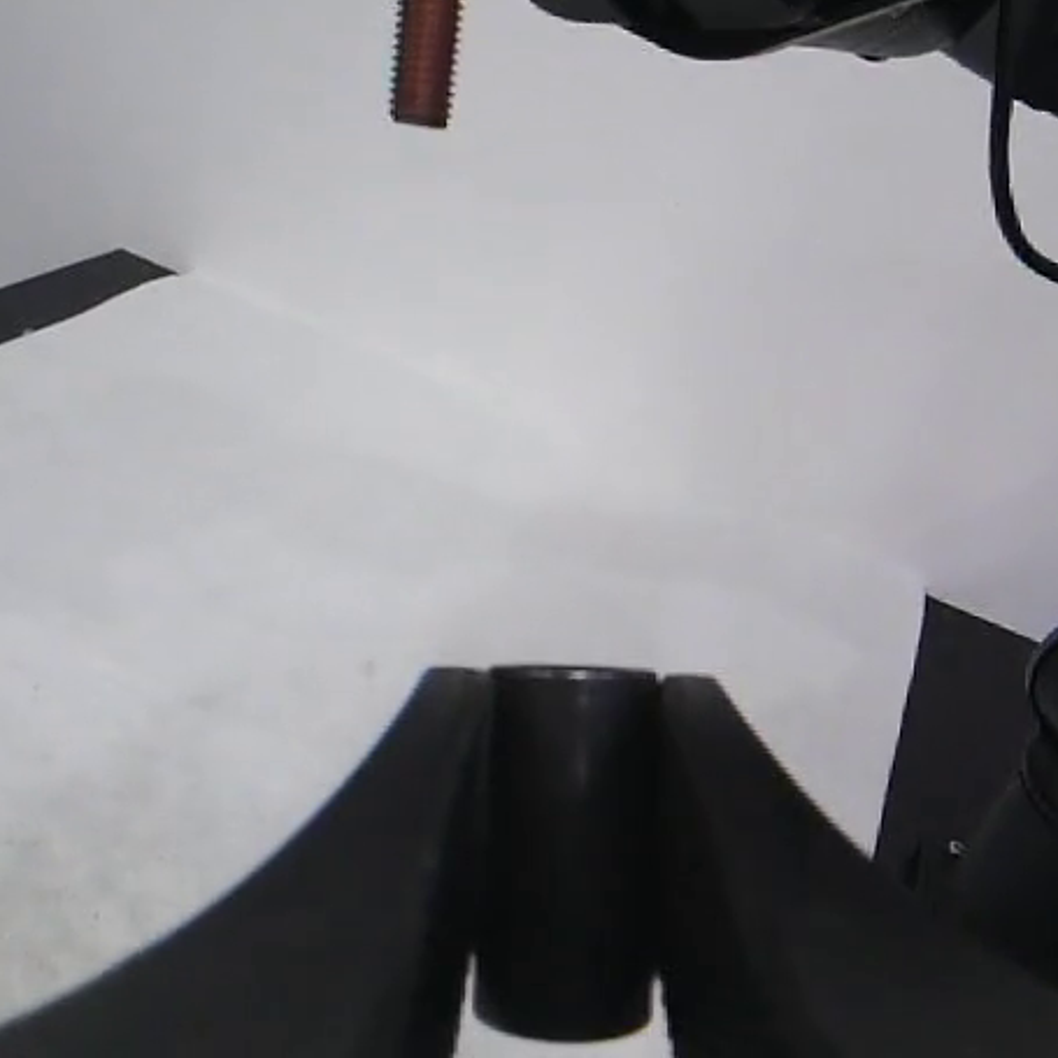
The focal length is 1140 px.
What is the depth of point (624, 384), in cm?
78.7
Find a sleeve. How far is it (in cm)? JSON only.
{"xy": [561, 875], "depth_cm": 10.2}
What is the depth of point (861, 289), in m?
0.698
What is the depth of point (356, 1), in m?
0.735
